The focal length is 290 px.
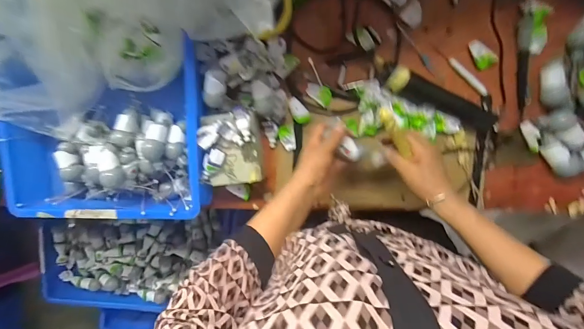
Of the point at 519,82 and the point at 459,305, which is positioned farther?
the point at 519,82

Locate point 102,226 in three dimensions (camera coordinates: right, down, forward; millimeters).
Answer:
(-567, 185, 874)

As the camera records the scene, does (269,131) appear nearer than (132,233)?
Yes

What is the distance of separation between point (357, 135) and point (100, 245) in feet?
2.724

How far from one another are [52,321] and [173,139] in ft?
5.705

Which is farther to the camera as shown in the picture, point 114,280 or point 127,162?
point 114,280

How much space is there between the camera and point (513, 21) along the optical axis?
0.477 m

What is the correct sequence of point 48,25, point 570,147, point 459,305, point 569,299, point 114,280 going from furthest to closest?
1. point 114,280
2. point 570,147
3. point 48,25
4. point 569,299
5. point 459,305

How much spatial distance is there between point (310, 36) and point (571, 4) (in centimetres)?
43.6

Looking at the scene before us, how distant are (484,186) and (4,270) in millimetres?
1660

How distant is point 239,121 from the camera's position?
487 mm

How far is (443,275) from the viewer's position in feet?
0.643

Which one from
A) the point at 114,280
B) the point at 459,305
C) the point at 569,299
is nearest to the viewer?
the point at 459,305

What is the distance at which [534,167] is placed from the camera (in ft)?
1.653

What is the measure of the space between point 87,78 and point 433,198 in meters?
0.583

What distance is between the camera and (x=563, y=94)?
0.462 m

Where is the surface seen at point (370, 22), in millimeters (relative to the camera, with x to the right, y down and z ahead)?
(135, -244, 500)

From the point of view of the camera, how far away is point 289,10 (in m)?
0.493

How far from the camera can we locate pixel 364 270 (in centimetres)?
18.8

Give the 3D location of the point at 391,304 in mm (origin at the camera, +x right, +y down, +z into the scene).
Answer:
(57, 80, 167)

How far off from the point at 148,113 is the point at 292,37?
0.983 feet

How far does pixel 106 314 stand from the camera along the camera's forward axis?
3.313 feet

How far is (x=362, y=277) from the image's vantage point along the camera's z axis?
180 millimetres
